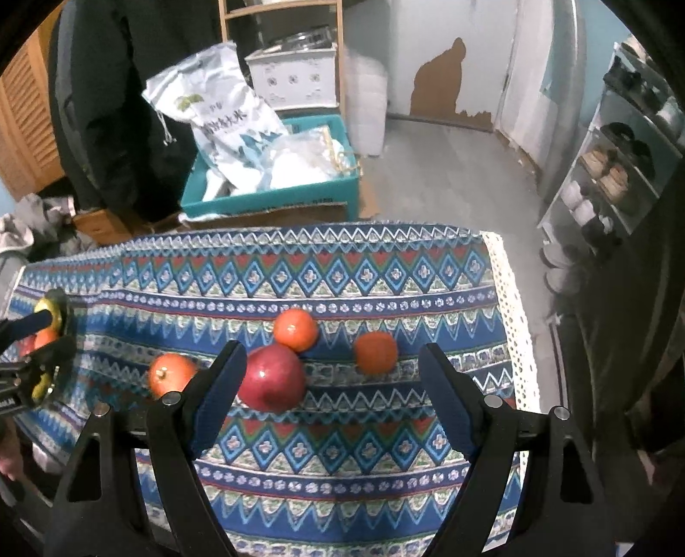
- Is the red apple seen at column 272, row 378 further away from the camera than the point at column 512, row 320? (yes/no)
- no
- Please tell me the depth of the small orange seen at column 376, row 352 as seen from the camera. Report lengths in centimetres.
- around 24.8 cm
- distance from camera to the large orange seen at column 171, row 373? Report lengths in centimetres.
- around 21.8 cm
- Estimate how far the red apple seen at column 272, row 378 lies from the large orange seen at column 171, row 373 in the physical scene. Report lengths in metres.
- around 0.114 m
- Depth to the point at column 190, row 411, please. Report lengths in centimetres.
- around 6.4 cm
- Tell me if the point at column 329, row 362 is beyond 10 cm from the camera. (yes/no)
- yes
